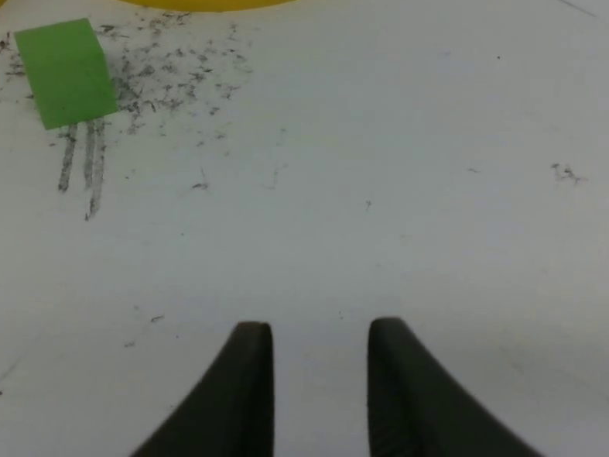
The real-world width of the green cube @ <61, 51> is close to 3.5 centimeters.
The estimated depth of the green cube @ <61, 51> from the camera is 31.9 centimeters.
